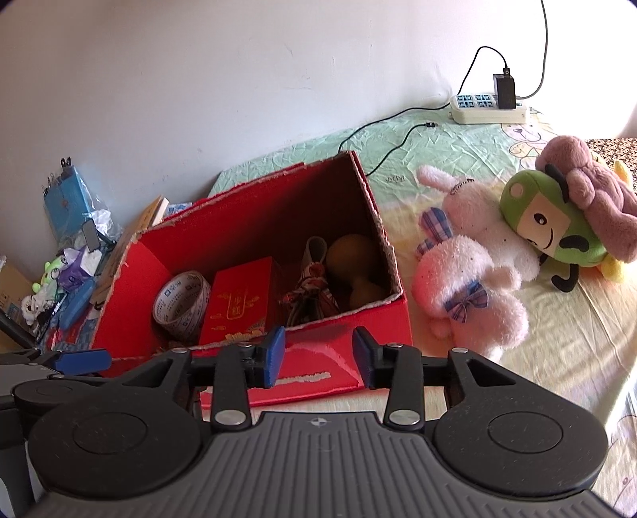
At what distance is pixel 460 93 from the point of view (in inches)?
20.13

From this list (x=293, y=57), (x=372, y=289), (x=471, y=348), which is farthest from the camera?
(x=293, y=57)

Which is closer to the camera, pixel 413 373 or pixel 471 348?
pixel 413 373

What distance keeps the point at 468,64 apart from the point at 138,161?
0.789 meters

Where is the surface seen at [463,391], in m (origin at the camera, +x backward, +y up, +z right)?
(-0.062, -0.034, 0.036)

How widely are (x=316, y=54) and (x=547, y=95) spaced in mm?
523

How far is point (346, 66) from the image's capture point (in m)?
0.488

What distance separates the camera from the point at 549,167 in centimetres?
18.7

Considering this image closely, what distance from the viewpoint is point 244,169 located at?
604mm

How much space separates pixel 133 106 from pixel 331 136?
1.505 feet

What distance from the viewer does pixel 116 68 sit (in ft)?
1.412

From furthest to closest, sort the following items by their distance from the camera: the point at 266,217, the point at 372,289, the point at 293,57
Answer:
the point at 293,57 → the point at 266,217 → the point at 372,289

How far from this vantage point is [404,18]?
40.8cm

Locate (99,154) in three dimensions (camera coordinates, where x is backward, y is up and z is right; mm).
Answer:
(-570, 265, -565)

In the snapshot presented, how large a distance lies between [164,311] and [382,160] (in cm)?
36.9

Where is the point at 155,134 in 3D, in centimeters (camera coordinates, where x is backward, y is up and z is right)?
(-56.3, 28.3, -37.9)

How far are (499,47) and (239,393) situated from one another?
0.717m

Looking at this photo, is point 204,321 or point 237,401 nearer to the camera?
point 237,401

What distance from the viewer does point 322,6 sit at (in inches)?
15.68

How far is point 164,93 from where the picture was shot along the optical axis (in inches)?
19.58

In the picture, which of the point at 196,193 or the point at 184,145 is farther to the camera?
the point at 196,193

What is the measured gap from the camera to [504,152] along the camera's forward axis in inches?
14.79
